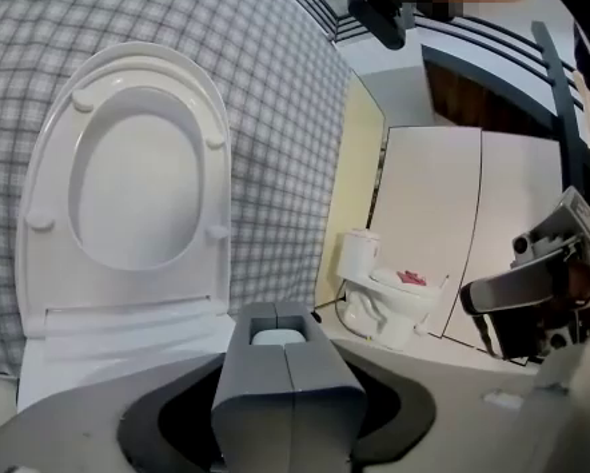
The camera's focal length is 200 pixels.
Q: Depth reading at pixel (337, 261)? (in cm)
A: The depth is 149 centimeters.
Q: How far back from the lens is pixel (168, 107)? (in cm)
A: Roughly 30 centimeters.
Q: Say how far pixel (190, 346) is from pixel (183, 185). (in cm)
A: Roughly 31 centimeters in a straight line.
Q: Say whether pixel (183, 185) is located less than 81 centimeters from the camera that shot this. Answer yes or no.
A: Yes
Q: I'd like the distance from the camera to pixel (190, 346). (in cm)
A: 28 centimeters, roughly.
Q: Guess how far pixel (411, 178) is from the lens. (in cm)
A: Roughly 163 centimeters from the viewpoint.
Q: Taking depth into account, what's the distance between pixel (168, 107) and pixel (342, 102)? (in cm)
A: It comes to 115 centimeters.
